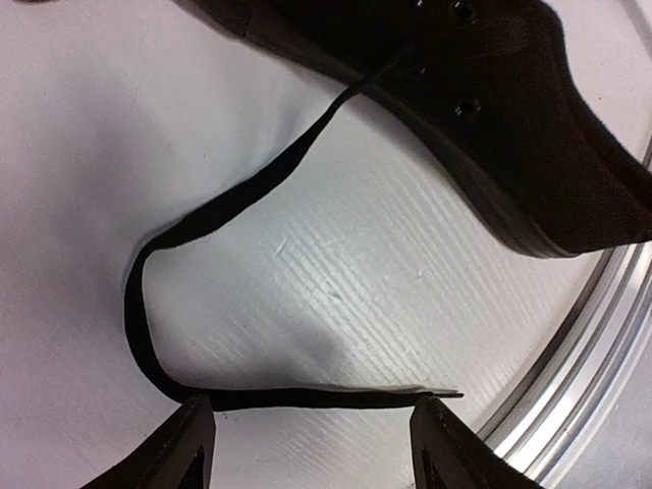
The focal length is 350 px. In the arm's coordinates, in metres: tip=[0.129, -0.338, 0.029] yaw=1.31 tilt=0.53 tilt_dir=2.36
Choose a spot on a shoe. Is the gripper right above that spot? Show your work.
Shoe: pixel (483, 89)
Spot straight below the gripper: (294, 376)
Error right in the picture ≈ 0.047 m
Error up in the picture ≈ 0.096 m
Picture right, in the arm's axes = (cos(yaw), sin(yaw)) = (cos(1.31), sin(1.31)) = (0.258, 0.966)
Picture up, in the arm's axes = (-sin(yaw), cos(yaw)) = (-0.966, 0.258)
Move = error right * picture right + error up * picture up = 0.047 * (0.258, 0.966) + 0.096 * (-0.966, 0.258) = (-0.081, 0.070) m
Target = tip + move = (0.129, -0.338) + (-0.081, 0.070) = (0.048, -0.268) m
Length of the move = sqrt((-0.081)^2 + 0.070^2) = 0.107 m
Lined up (within 0.02 m)? 0.107 >= 0.02, so no
